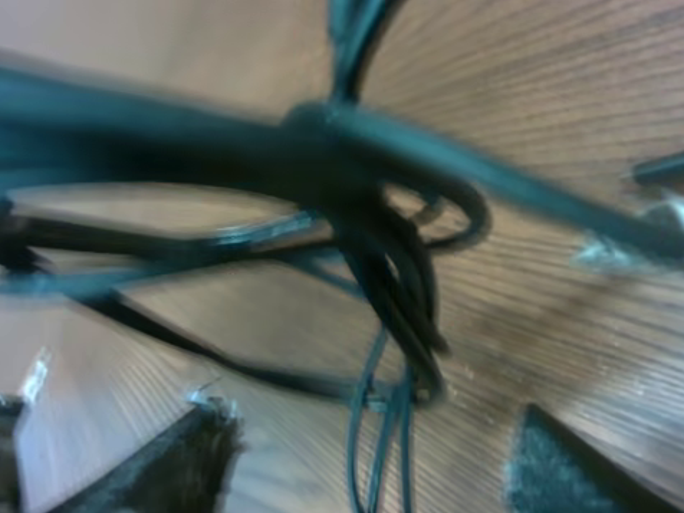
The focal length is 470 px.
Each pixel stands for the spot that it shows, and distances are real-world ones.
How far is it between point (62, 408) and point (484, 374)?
589mm

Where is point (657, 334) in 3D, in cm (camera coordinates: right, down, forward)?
(10.3, 2.5, 14.3)

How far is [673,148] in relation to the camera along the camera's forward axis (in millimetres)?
158

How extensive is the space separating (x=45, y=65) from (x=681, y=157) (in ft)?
2.620

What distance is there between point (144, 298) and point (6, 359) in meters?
0.358

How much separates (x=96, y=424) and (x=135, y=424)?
0.099 m

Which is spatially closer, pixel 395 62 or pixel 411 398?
pixel 411 398

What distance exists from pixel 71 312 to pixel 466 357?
69.7 centimetres

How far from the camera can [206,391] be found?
35.0 cm

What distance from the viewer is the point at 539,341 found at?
0.567 ft

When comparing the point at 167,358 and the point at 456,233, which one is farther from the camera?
the point at 167,358

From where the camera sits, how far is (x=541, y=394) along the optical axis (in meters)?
0.166

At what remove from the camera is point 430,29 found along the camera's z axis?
29.0cm

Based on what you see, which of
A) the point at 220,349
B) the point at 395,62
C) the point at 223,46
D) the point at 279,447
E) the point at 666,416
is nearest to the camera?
the point at 666,416

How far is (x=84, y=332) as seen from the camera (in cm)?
63.9

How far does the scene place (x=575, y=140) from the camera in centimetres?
18.9

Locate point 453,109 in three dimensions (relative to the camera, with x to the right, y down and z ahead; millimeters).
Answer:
(61, -80, 250)

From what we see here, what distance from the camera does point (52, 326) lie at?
0.736 m

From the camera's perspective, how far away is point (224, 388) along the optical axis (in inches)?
13.04

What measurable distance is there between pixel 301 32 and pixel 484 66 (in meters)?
0.252

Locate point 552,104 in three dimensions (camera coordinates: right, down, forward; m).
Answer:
(0.096, -0.069, 0.203)

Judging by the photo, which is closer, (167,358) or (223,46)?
(167,358)

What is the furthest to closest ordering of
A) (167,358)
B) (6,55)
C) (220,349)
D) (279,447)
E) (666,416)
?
1. (6,55)
2. (167,358)
3. (220,349)
4. (279,447)
5. (666,416)
